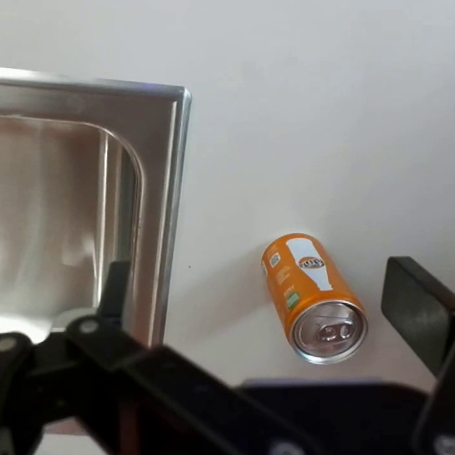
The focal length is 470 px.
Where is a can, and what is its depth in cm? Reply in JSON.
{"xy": [318, 306], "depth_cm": 31.5}
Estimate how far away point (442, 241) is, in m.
0.408
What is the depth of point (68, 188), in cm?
45.8
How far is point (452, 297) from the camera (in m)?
0.127
